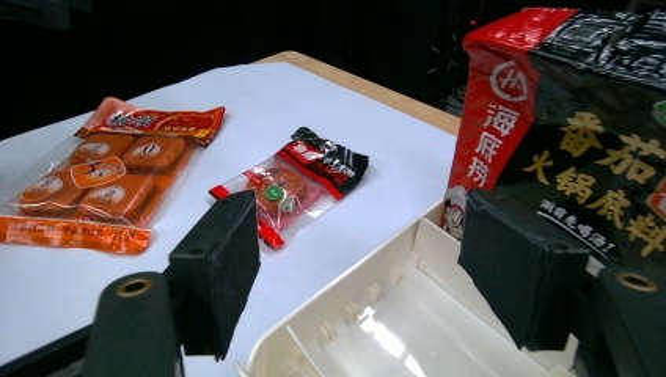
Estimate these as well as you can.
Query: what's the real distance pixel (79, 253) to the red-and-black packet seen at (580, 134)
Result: 16.0 in
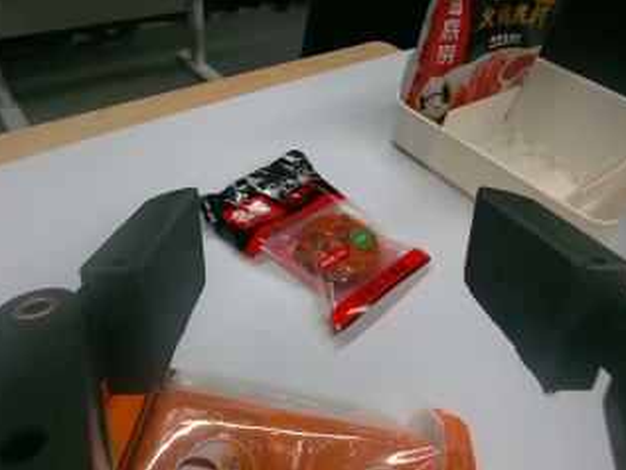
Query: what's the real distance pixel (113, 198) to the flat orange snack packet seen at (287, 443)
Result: 9.3 in
